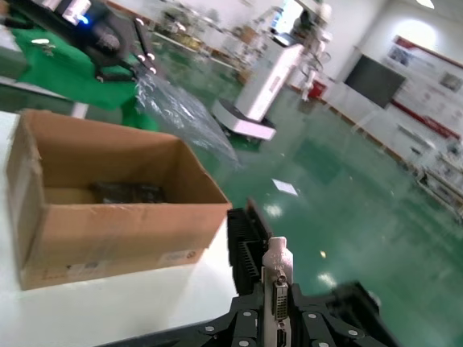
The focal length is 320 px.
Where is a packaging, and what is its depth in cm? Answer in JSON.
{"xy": [72, 238], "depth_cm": 43.3}
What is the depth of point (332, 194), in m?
3.621
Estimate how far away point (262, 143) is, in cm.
384.4
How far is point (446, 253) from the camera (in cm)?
393.4
